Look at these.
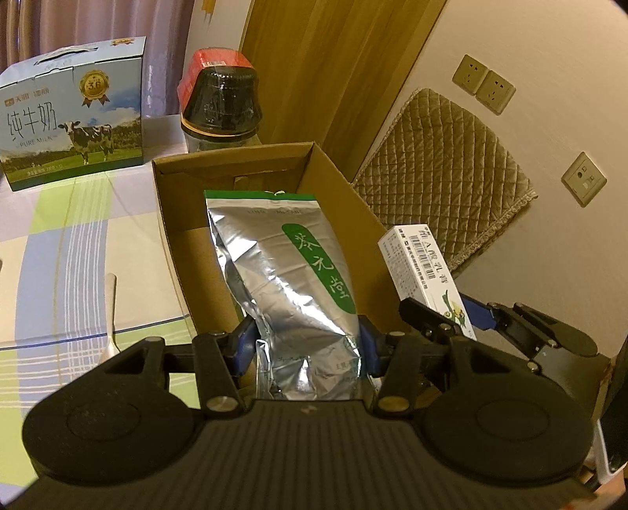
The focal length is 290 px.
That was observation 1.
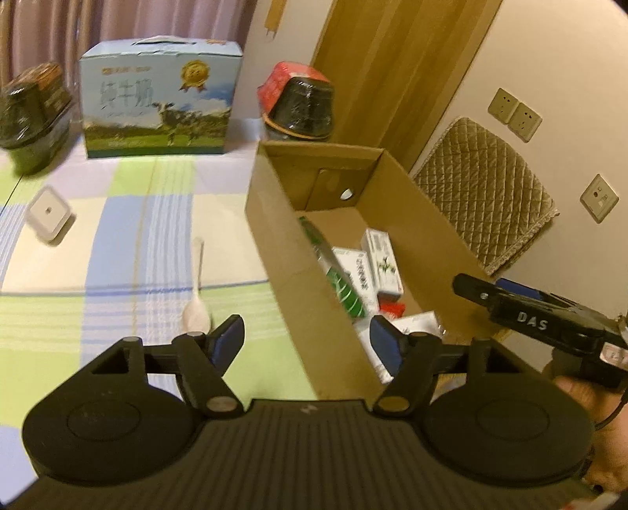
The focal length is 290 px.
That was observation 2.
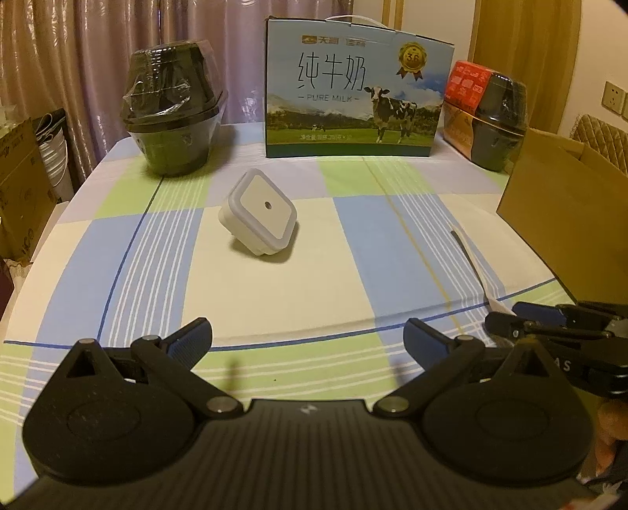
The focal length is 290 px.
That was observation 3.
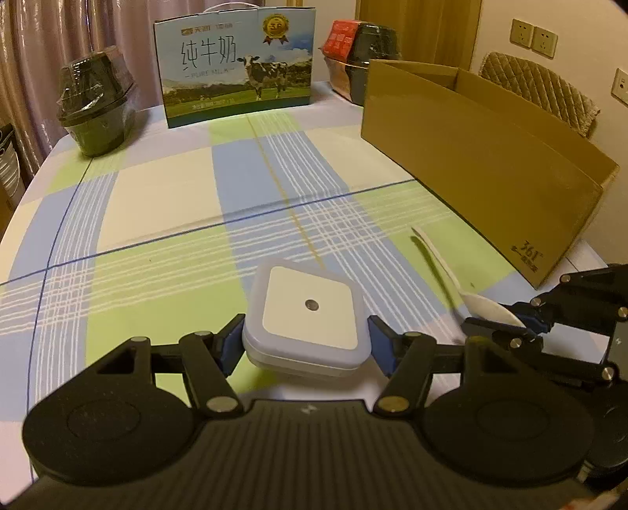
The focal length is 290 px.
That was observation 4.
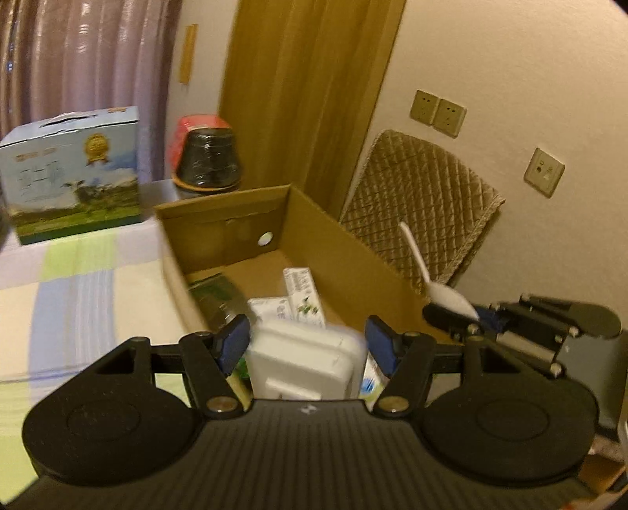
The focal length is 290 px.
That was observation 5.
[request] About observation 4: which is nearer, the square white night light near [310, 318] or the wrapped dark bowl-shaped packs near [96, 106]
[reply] The square white night light
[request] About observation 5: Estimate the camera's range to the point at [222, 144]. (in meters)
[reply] 0.449 metres
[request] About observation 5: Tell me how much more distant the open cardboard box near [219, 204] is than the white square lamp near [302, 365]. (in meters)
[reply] 0.260 metres
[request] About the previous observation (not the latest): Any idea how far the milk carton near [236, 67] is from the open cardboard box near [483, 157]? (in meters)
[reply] 0.402 metres
